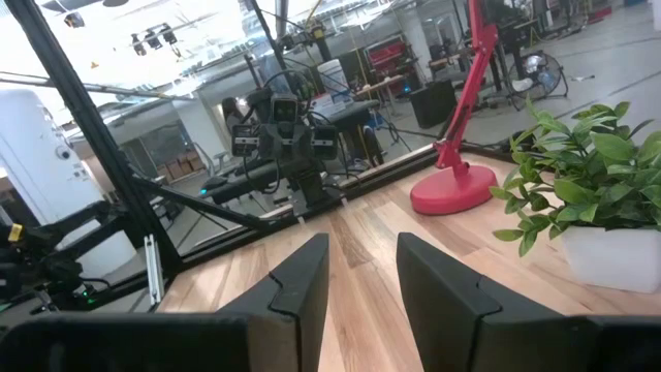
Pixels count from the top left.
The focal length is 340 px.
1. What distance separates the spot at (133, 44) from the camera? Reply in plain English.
The distance between the camera and the spot at (133, 44) comes out to 393.1 cm.
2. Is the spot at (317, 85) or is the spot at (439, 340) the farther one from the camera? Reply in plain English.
Of the spot at (317, 85) and the spot at (439, 340), the one farther from the camera is the spot at (317, 85).
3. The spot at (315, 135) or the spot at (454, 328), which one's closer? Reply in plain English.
Between the spot at (454, 328) and the spot at (315, 135), the lens is nearest to the spot at (454, 328).
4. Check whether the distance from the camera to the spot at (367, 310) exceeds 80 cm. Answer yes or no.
no
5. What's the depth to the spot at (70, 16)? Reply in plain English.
The spot at (70, 16) appears at a camera distance of 354.0 cm.
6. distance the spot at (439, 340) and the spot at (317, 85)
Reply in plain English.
As the crow flies, the spot at (439, 340) to the spot at (317, 85) is 153.0 cm.
